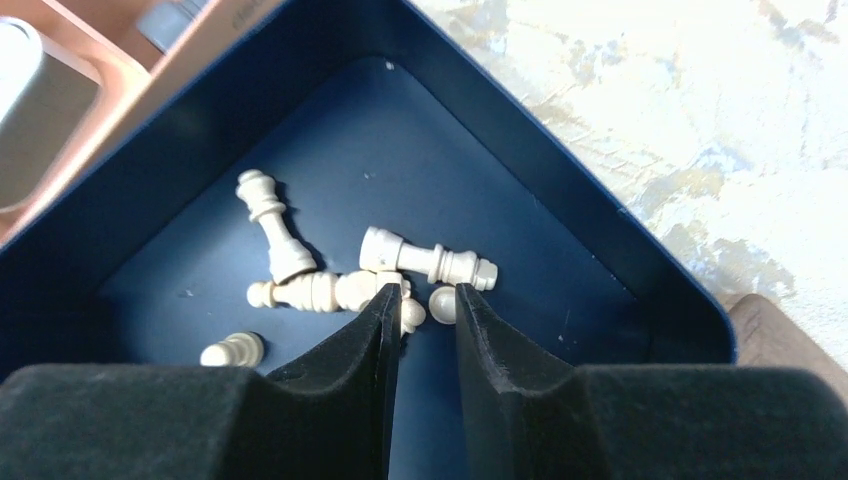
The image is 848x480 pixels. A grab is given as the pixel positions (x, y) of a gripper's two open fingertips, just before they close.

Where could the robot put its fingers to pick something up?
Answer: [[314, 370], [386, 178]]

